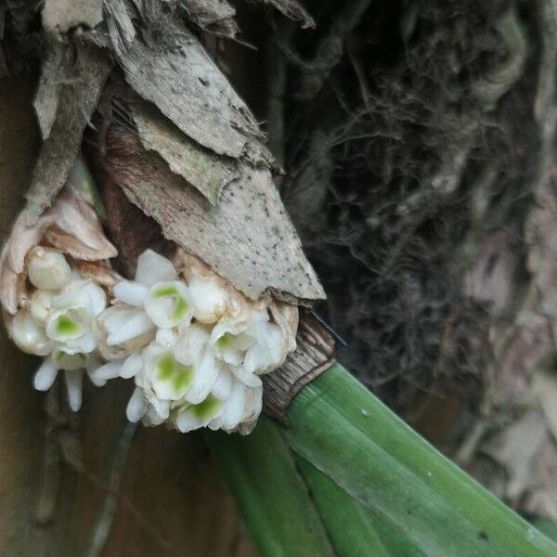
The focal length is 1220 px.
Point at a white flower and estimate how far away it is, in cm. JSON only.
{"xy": [250, 346], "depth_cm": 23.1}
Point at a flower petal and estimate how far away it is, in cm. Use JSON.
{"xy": [203, 379], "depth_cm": 22.8}
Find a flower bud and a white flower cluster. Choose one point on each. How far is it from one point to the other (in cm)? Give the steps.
Flower bud: at (29, 334), depth: about 23.6 cm
White flower cluster: at (154, 339), depth: about 23.1 cm
Gap in the image plane: about 2.5 cm
Depth gap = 23.6 - 23.1 = 0.5 cm
Distance = sqrt(gap in the image plane^2 + depth gap^2) = sqrt(2.5^2 + 0.5^2) = 2.5 cm
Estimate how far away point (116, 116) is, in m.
0.240
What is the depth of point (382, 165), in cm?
31.4
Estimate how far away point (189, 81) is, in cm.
24.3
